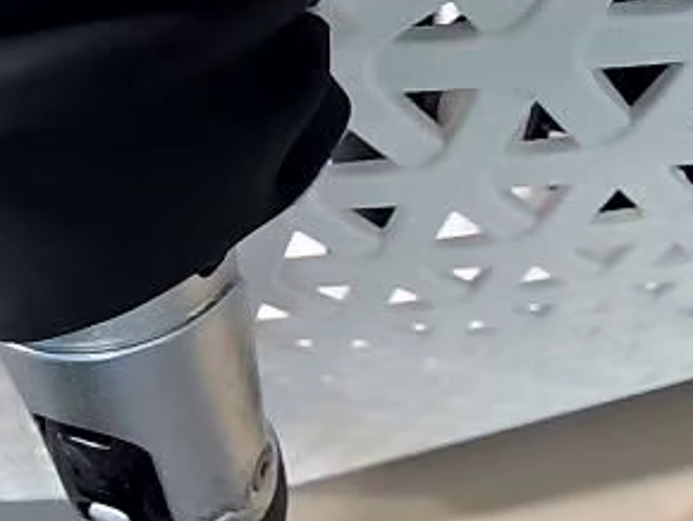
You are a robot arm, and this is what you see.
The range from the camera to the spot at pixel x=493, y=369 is 14.0 centimeters.
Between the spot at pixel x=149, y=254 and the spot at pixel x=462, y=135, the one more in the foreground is the spot at pixel x=149, y=254.
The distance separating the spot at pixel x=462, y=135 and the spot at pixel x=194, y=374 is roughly 4.1 centimeters.
